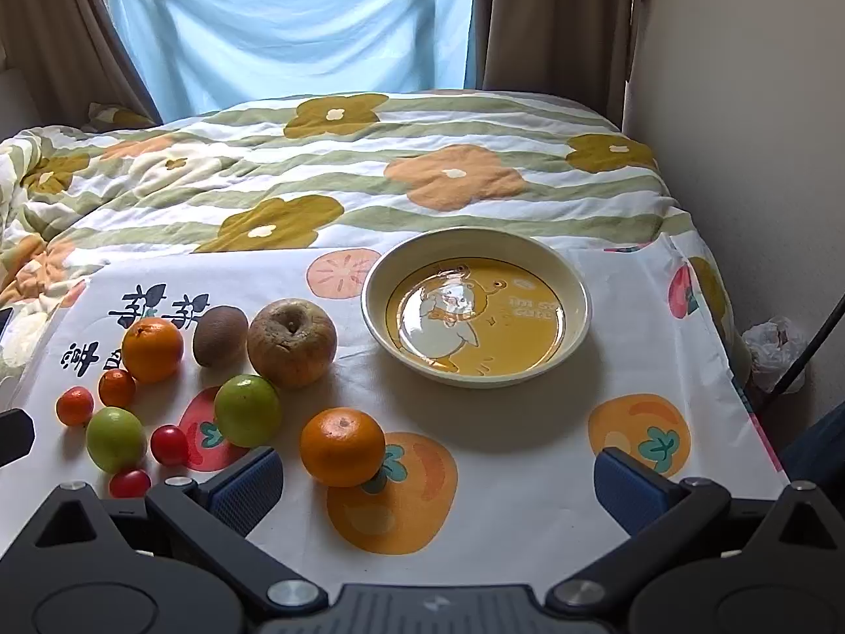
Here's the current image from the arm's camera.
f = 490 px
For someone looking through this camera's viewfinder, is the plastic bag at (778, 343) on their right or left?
right
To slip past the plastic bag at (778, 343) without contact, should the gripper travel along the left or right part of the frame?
left
